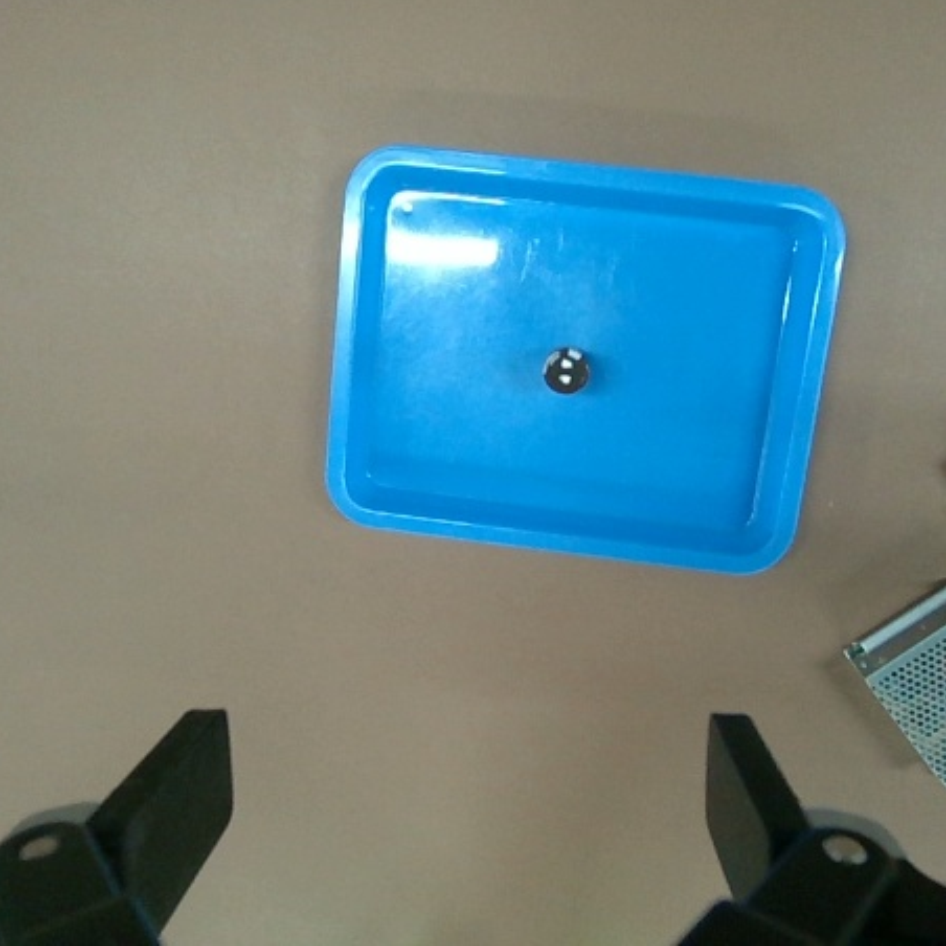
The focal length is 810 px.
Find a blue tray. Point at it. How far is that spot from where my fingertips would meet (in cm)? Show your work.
Where the fingertips would meet: pixel (468, 759), depth ≈ 16.4 cm
Blue tray: pixel (691, 285), depth ≈ 56.9 cm
Forward = object depth - fingertip depth = 56.9 - 16.4 = 40.5 cm
Right of the fingertips ≈ 13.1 cm
Down from the fingertips ≈ -17.9 cm
Straight-line distance = √(forward² + right² + down²) = √(40.5² + 13.1² + (-17.9)²) = 46.2 cm
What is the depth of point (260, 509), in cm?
61.8
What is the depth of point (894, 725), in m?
0.615
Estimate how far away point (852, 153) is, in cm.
54.7
